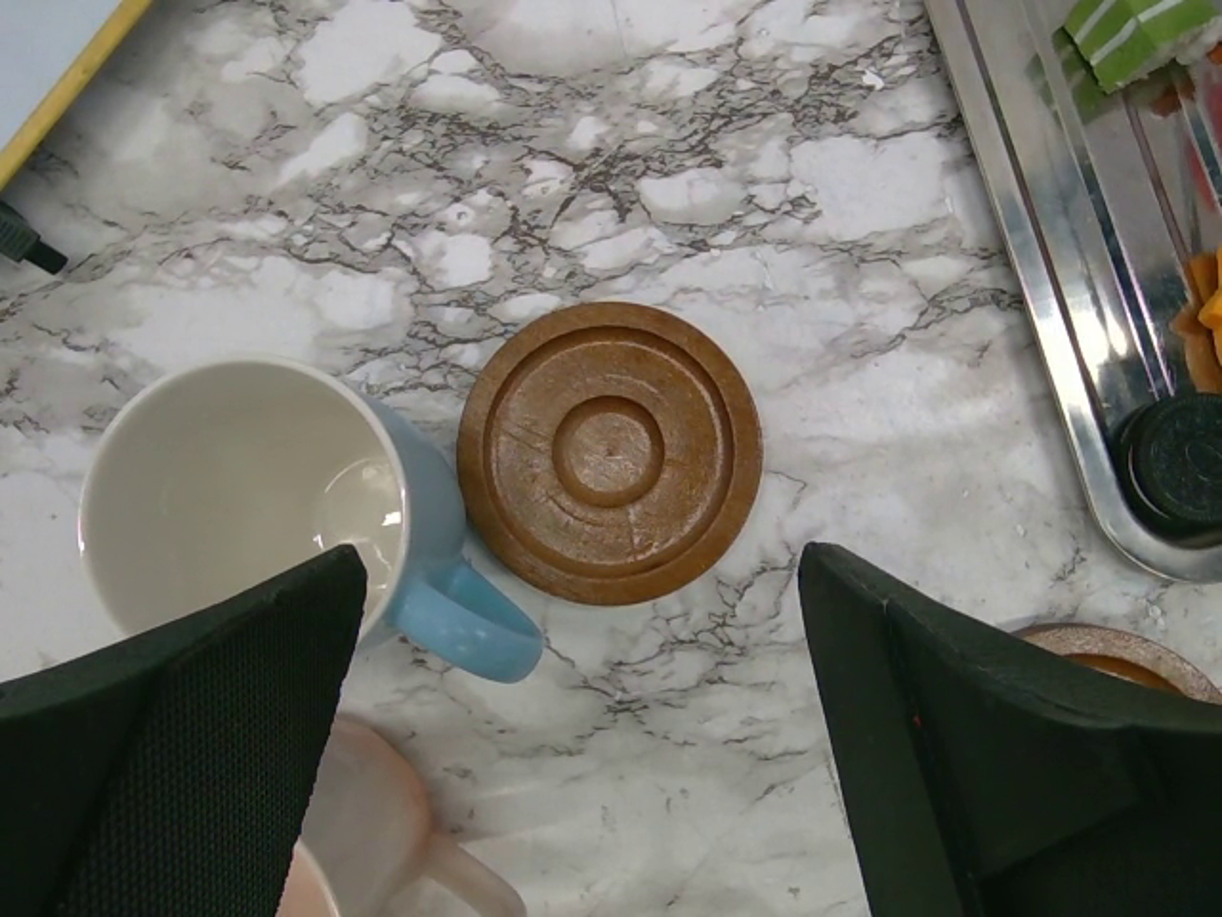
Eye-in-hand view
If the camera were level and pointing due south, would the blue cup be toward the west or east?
east
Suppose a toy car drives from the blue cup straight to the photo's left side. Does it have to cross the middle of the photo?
no
